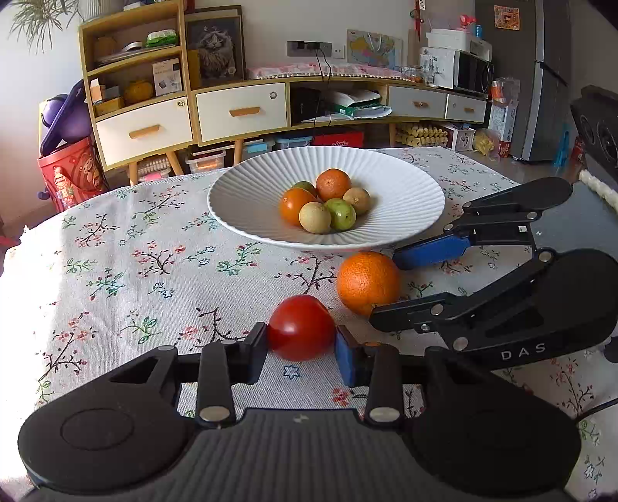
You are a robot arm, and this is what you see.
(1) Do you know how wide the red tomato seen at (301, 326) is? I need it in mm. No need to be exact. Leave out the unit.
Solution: 33
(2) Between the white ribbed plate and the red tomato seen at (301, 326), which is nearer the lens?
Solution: red tomato
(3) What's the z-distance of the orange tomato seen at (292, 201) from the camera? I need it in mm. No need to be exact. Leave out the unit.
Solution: 236
